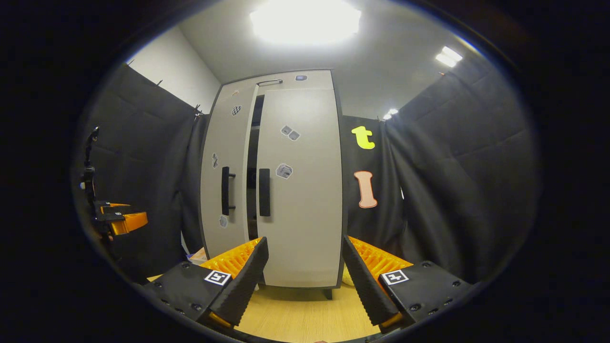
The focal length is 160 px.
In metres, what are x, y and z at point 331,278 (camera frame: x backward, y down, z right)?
(-0.371, 0.374, 0.081)

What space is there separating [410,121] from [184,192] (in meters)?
1.983

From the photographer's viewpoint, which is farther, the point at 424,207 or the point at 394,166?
the point at 394,166

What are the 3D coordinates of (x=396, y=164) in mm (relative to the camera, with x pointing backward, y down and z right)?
(-1113, -103, 759)

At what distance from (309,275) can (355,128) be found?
135.4 cm

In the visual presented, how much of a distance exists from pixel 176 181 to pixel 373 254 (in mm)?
1449

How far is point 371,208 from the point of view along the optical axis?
41.91 inches

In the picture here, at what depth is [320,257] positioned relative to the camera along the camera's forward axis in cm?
38.5

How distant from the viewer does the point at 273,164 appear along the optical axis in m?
0.425

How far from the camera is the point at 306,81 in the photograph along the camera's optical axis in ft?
1.639

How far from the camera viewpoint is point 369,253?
105 millimetres

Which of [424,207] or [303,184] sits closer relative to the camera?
[303,184]

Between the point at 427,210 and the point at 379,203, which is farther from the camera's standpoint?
the point at 379,203

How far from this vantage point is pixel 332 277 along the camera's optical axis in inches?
14.67

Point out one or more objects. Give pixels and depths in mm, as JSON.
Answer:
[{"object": "cabinet", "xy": [295, 200], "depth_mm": 409}]

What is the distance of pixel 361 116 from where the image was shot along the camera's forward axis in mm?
1405

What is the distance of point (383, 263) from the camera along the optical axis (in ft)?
0.278

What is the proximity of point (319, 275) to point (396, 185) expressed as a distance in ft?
3.310
